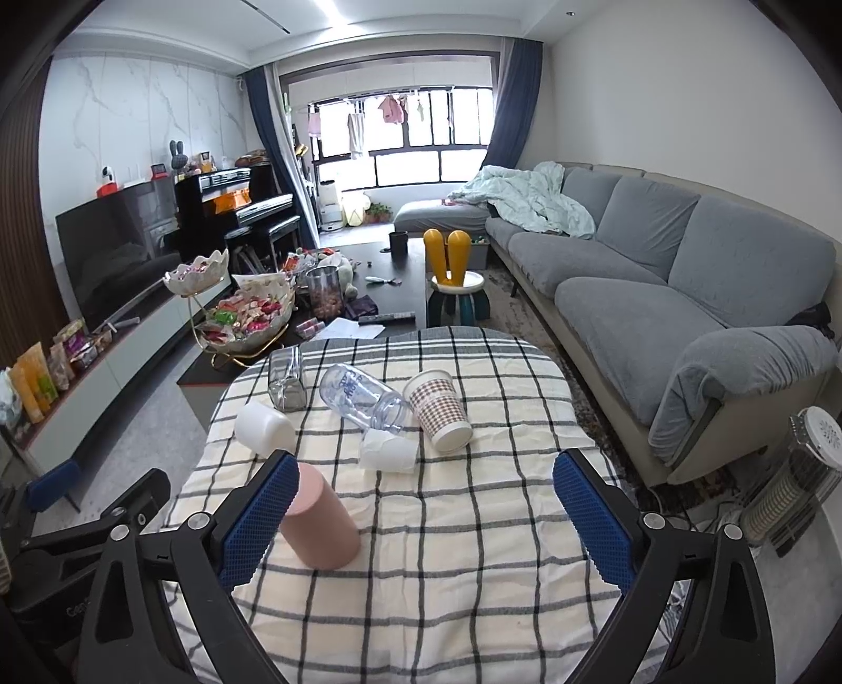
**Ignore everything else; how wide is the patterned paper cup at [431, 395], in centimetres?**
5.6 centimetres

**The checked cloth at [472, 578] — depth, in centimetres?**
26.1 centimetres

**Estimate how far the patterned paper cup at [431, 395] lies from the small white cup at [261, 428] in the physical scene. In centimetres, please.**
22.3 centimetres

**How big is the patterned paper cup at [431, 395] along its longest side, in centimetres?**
11.0 centimetres

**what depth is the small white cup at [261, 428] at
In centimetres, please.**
37.1 centimetres

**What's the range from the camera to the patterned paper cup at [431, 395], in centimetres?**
40.6 centimetres

